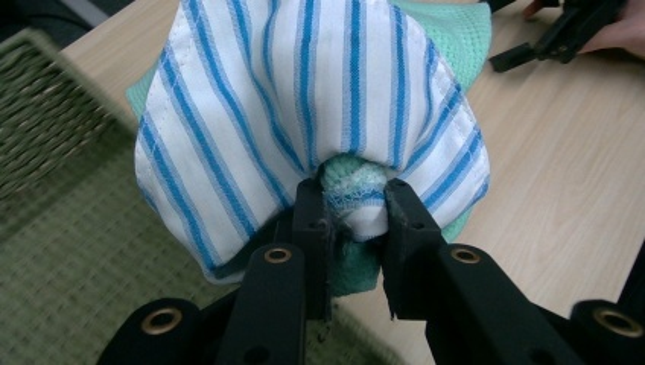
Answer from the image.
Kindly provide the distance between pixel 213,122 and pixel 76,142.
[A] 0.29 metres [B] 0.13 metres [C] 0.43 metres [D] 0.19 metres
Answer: A
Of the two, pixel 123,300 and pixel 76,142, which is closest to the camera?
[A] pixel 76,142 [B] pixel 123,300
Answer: B
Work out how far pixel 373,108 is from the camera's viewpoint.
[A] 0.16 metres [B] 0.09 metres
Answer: B
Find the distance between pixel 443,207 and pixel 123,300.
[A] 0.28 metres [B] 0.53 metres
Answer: A
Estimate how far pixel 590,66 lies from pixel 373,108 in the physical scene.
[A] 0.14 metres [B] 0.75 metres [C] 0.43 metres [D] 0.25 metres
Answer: C
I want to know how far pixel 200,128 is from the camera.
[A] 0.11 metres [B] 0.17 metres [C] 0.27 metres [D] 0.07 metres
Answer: A
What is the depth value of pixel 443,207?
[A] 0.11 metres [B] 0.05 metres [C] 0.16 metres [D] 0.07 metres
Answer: A
